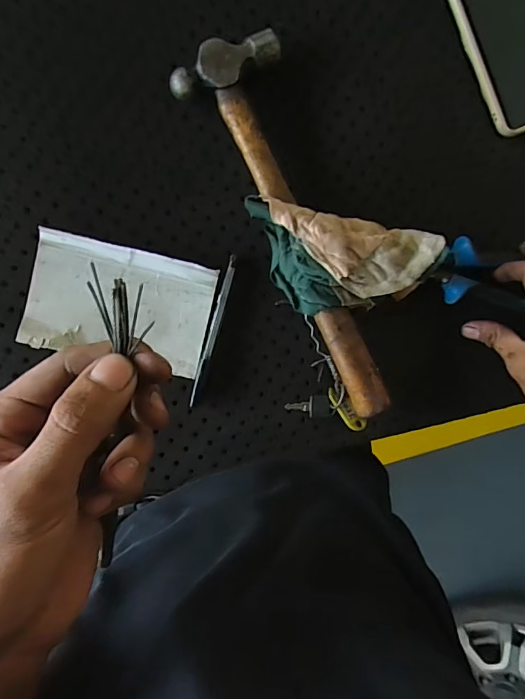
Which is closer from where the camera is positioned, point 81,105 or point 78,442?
point 78,442

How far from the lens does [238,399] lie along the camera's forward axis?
1.318 feet

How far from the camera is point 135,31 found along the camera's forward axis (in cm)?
36.8

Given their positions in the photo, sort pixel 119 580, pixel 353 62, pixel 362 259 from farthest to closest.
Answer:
pixel 353 62 > pixel 362 259 > pixel 119 580

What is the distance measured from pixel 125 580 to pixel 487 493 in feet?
5.073

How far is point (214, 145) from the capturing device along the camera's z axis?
0.388m

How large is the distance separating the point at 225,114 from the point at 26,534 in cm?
33.8

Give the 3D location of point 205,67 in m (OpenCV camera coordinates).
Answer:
(-0.046, -0.228, 0.357)

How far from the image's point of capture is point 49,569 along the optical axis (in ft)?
0.571

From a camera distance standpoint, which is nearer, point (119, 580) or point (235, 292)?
point (119, 580)

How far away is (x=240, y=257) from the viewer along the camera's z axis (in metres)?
0.398

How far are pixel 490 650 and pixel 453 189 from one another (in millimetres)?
1500

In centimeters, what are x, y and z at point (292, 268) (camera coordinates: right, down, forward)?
(2.6, -6.8, 37.1)

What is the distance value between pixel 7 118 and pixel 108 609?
370mm

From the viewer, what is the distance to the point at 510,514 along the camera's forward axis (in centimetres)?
144.6

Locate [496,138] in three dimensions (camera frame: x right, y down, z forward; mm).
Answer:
(222, -200, 419)

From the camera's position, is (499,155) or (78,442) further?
(499,155)

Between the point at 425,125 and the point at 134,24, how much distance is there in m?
0.267

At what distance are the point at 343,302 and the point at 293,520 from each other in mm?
178

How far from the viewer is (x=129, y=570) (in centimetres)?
28.5

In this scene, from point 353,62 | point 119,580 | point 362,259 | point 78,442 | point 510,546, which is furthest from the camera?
point 510,546

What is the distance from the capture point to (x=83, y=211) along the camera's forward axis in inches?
14.55

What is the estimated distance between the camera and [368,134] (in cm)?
39.7
